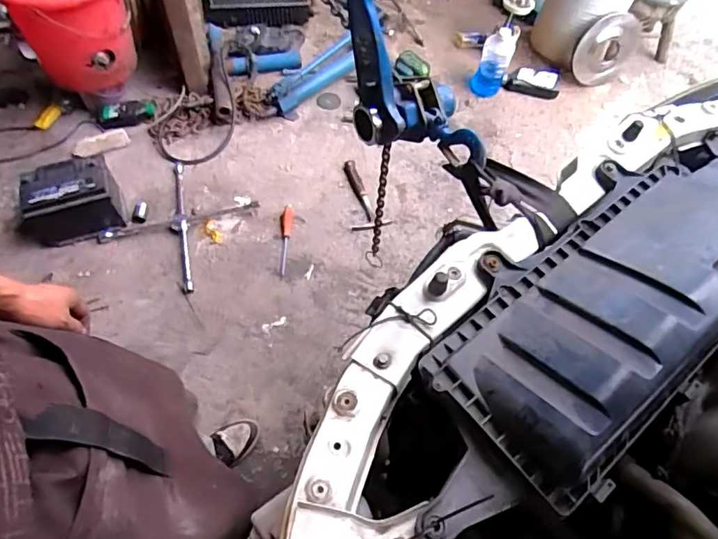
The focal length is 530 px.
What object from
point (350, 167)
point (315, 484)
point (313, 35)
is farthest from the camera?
point (313, 35)

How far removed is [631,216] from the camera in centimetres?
66.9

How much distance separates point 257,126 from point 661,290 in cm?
165.3

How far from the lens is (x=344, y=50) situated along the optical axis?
215.4 cm

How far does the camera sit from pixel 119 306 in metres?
1.54

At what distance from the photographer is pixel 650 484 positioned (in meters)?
0.62

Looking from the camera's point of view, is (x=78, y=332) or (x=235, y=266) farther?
(x=235, y=266)

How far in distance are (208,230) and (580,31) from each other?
163.2cm

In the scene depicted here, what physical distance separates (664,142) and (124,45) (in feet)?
5.31

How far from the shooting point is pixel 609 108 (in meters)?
2.17

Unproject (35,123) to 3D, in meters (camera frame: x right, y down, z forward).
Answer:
(-1.158, -0.524, 1.886)

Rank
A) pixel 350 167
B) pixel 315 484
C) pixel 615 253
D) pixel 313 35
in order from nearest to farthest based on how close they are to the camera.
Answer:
pixel 315 484
pixel 615 253
pixel 350 167
pixel 313 35

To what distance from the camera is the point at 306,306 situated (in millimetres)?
1580

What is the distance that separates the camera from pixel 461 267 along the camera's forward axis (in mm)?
683

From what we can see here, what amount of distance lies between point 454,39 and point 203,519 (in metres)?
2.27

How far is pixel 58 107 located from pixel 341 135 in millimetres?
1013

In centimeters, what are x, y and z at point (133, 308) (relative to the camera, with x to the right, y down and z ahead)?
(-66.1, 11.6, 154.4)

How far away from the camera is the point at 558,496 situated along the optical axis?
50.4cm

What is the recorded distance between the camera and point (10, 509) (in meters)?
0.32

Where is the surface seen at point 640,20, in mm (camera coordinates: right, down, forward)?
(1126, -994, 2105)

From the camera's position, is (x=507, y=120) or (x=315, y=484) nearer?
(x=315, y=484)

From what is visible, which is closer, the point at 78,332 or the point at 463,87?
the point at 78,332

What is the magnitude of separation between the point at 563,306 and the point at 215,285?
3.984ft
